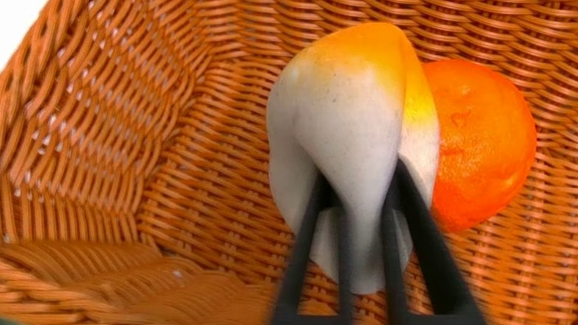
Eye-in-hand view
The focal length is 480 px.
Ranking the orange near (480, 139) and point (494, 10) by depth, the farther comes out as point (494, 10).
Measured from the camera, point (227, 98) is 27.0 centimeters away.
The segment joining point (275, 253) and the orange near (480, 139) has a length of 11.1 centimeters.
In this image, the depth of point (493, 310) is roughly 21.6 centimeters.
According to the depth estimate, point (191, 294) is 18.8 centimeters from the camera.
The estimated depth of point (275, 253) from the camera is 23.3 centimeters.
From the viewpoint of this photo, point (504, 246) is 23.0 centimeters away.
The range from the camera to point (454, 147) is 17.5 centimeters.
